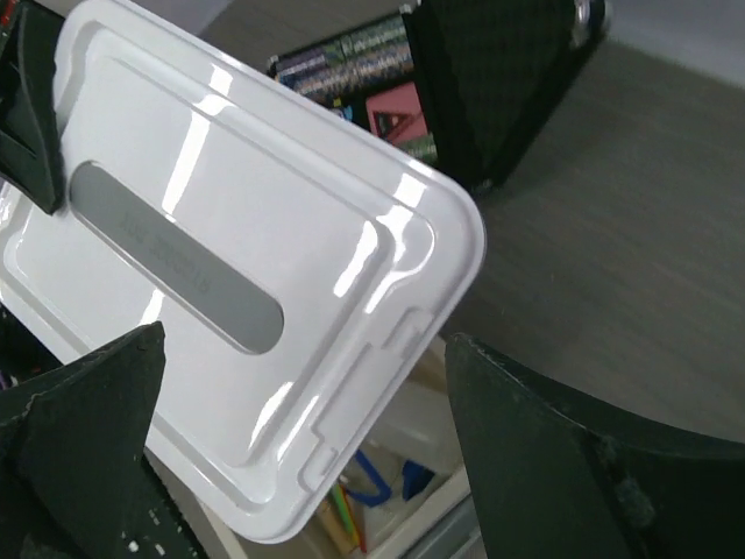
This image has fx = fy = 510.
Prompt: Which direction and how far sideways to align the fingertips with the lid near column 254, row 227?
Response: Should be 0.028 m left.

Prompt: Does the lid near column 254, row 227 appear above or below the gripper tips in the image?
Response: The lid near column 254, row 227 appears above the gripper tips in the image.

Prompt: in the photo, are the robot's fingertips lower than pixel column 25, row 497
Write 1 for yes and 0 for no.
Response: 0.

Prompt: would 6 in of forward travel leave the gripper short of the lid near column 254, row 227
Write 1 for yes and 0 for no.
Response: 0

